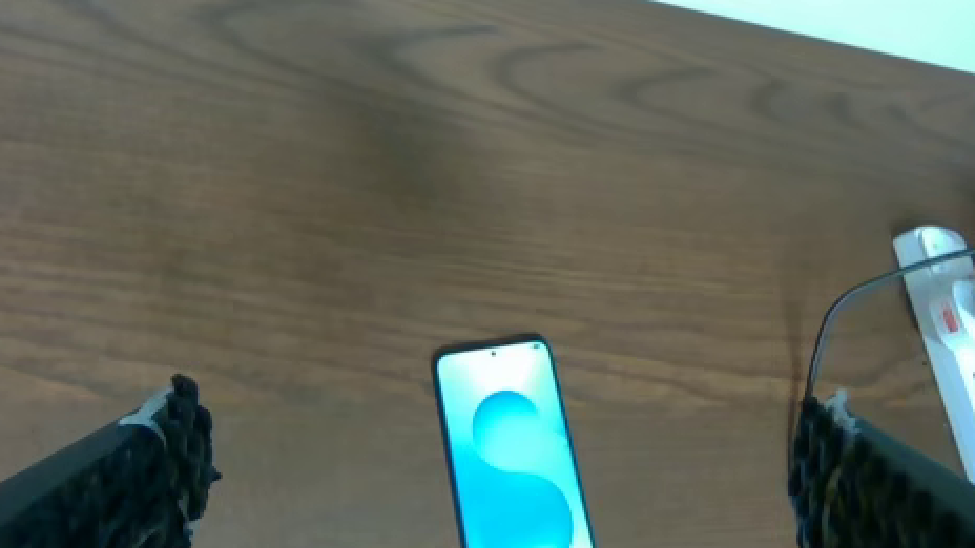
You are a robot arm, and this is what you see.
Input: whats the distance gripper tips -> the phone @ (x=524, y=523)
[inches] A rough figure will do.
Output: 13
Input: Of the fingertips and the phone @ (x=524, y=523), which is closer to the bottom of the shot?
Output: the phone @ (x=524, y=523)
